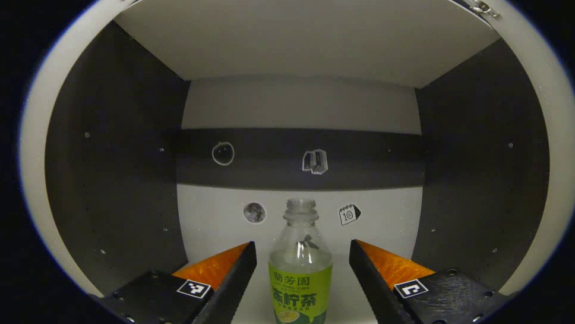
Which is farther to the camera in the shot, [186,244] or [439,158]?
[186,244]

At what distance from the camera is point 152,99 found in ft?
0.72

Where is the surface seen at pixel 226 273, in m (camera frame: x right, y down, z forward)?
(-0.041, 0.081, 0.099)

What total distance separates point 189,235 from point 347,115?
37.9 cm

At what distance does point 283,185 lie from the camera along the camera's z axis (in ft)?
1.00

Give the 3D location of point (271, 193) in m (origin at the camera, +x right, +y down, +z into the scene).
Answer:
(-0.027, 0.057, 0.305)

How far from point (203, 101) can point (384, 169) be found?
35.3cm

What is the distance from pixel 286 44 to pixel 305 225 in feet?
0.82

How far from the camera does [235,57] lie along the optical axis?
0.25m

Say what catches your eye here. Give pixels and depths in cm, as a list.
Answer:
- bottle [300, 276]: 12.2 cm

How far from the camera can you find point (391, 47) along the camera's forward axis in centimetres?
19.2

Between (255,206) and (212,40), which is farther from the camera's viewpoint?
(255,206)

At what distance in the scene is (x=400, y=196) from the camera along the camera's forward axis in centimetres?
30.2

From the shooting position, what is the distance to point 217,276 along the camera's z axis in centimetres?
9.4

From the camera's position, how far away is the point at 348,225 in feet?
0.99

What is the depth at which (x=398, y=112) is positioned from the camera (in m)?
0.31

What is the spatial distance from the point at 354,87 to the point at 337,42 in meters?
0.13

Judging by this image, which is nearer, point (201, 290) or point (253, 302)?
point (201, 290)
